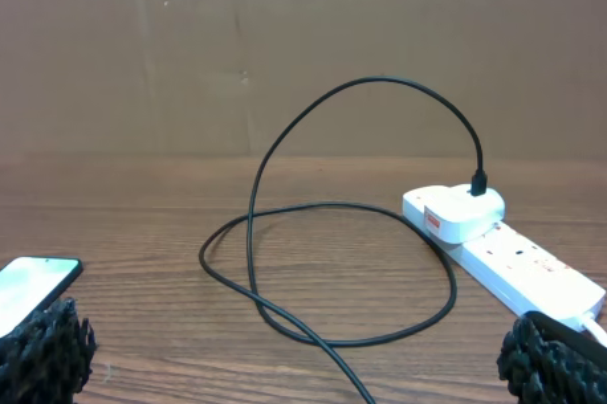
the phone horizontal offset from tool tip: Left 255 millimetres.
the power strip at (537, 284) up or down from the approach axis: Down.
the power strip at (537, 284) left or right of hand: Right.
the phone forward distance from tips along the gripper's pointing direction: 239 millimetres.
